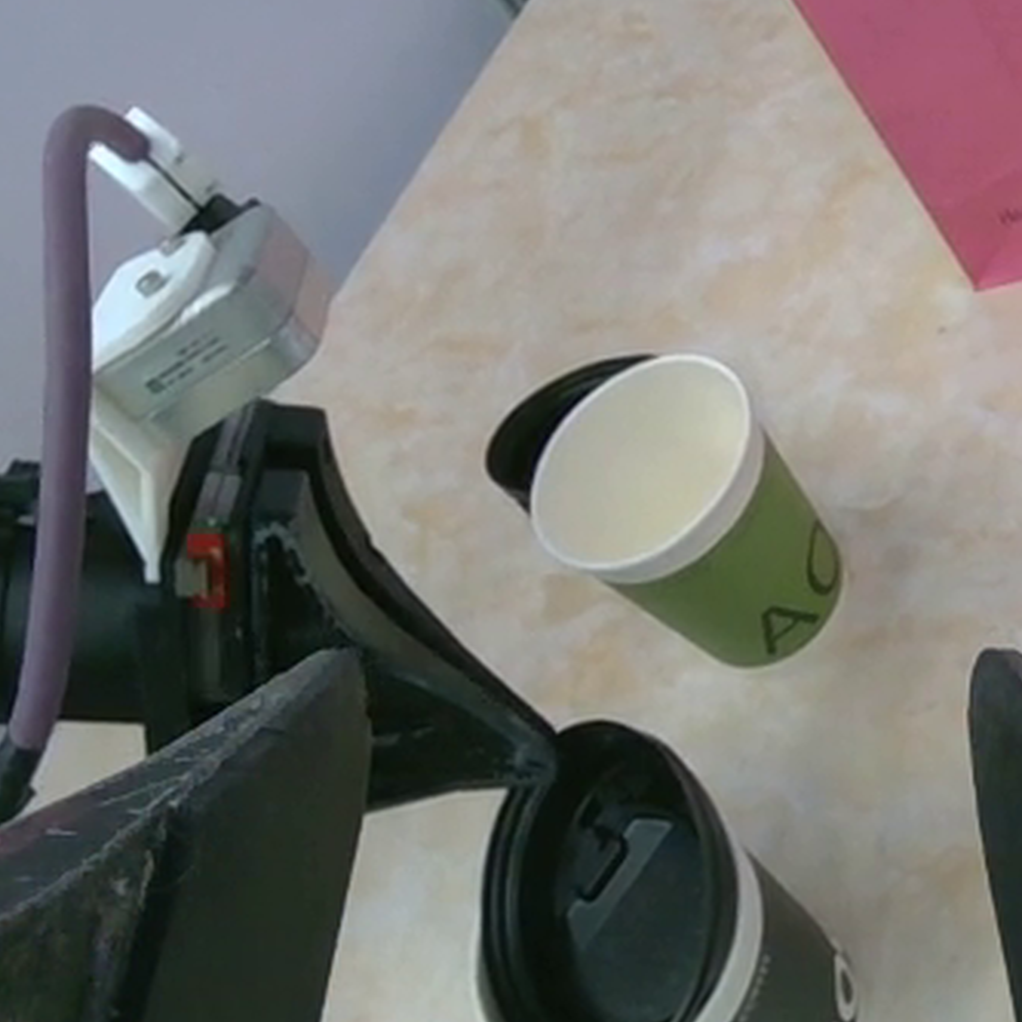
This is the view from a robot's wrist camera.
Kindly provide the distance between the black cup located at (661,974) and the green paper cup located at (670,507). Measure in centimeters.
About 16.6 centimetres.
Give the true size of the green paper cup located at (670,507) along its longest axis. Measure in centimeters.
About 11.8 centimetres.
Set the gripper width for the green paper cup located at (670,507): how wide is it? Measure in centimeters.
About 7.4 centimetres.
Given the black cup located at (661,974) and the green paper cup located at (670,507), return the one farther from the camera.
The green paper cup.
